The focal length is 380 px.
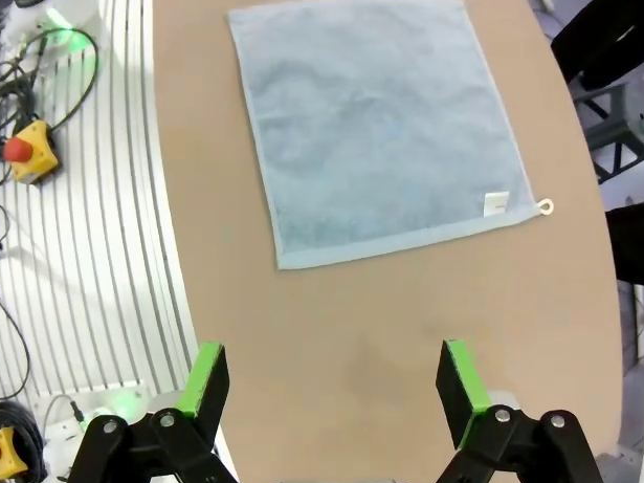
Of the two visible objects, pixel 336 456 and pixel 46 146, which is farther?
pixel 46 146

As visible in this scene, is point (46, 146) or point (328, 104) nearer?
point (328, 104)

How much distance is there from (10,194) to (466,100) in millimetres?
739

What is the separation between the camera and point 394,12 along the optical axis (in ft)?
1.485

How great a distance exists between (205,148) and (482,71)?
379 mm

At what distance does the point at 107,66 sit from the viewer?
537 millimetres

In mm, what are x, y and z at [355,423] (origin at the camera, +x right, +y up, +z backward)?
(39, -208, -401)

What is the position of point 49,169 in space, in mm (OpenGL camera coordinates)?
(-454, 123, -513)

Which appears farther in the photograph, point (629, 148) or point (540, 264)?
point (629, 148)

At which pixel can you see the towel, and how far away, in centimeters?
[382,123], 43.4 centimeters

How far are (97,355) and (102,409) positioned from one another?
0.276ft

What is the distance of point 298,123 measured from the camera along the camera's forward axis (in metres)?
0.423

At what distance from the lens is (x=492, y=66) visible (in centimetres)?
46.3

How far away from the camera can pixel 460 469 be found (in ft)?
0.247

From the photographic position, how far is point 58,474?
361 mm

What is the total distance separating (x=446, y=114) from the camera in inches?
17.52

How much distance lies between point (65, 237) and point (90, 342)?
0.170 meters

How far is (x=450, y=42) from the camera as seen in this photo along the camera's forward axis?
1.501 ft
